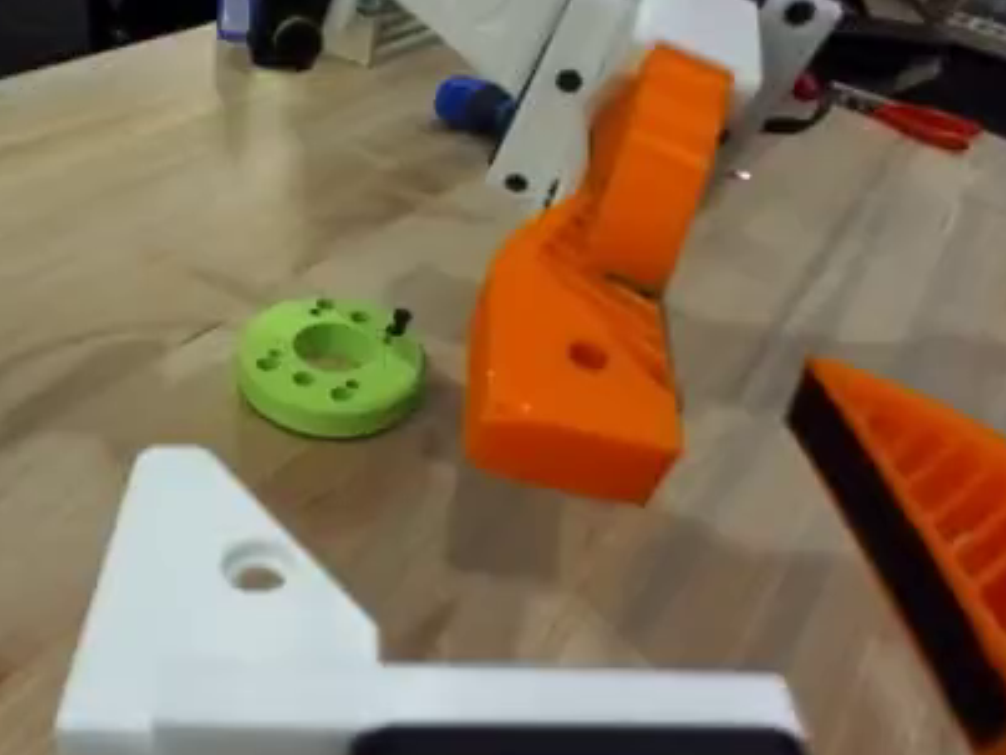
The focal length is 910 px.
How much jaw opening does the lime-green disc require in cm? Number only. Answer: 8.6
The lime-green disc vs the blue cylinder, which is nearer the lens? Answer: lime-green disc
